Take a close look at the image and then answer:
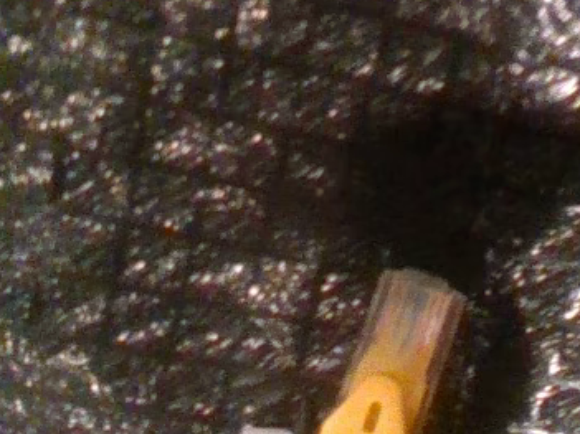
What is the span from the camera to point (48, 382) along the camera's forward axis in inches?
5.53

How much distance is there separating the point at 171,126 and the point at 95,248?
0.019 meters

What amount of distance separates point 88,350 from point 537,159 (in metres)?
0.065

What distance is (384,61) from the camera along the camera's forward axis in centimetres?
12.4

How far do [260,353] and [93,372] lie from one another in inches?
0.89

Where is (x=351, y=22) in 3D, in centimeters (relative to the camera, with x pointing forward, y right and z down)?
(12.2, 0.7, -2.4)

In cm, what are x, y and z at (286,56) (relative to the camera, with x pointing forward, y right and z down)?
(12.4, 0.0, -2.0)

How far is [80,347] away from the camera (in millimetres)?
139

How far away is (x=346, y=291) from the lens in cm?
13.5

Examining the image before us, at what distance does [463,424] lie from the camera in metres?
0.142

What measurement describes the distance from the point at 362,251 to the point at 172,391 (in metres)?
0.033

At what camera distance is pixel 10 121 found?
0.128m

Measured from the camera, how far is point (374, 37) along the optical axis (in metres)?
0.123

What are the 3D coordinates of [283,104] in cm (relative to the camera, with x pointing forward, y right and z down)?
(12.6, -0.1, -1.4)

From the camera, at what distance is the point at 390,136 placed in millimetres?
127

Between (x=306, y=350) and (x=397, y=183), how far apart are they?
0.089 ft

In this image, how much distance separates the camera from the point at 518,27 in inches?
4.80
